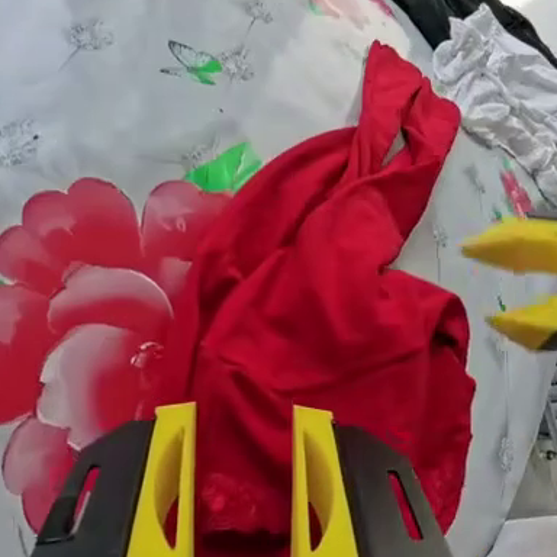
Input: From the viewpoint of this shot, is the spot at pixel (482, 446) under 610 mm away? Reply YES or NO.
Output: YES.
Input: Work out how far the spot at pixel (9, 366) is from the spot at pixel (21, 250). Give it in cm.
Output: 7.2 cm
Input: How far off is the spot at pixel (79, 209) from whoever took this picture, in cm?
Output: Looks like 25.3 cm.
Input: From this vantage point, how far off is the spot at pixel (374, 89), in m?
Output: 0.529 m, roughly.
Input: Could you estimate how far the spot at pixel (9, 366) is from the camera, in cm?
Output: Maybe 19.3 cm.
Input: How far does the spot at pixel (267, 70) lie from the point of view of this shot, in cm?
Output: 42.4 cm.
